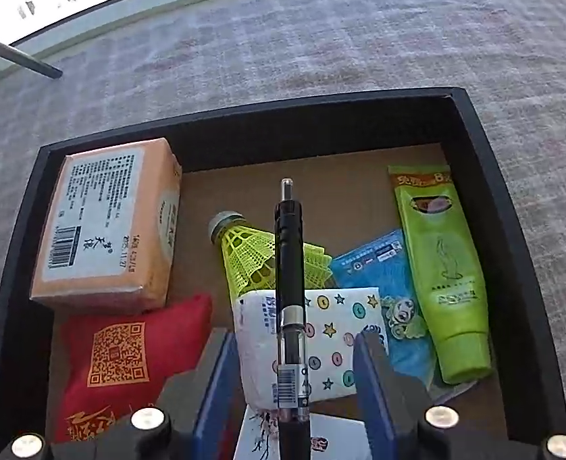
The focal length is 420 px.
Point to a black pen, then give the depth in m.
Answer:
(294, 357), 0.131 m

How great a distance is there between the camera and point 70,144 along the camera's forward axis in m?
0.282

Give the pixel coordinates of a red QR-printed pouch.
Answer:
(130,357)

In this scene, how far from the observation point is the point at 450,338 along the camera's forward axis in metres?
0.194

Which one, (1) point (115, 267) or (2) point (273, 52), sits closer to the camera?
(1) point (115, 267)

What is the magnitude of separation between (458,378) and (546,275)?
106mm

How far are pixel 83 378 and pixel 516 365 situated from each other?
23.1 centimetres

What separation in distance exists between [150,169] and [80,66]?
0.890 ft

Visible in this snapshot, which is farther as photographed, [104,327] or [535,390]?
[104,327]

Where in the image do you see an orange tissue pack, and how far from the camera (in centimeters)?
(111, 227), 23.2 centimeters

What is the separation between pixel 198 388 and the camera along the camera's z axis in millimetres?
91

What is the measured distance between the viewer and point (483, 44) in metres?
0.353

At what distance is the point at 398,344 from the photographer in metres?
0.218

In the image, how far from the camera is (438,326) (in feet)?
0.666

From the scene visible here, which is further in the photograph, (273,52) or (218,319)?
(273,52)

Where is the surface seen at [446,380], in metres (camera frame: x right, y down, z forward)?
(0.083, 0.077, 0.190)

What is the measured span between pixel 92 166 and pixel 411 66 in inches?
11.00

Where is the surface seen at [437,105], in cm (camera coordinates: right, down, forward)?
(10.7, -8.6, 26.6)

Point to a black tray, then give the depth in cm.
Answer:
(509, 215), 20.7 cm

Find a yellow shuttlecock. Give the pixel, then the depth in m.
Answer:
[252,256], 0.214 m

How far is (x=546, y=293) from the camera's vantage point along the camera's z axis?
0.748ft

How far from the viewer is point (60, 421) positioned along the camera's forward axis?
18.6 cm

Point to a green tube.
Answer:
(449, 281)
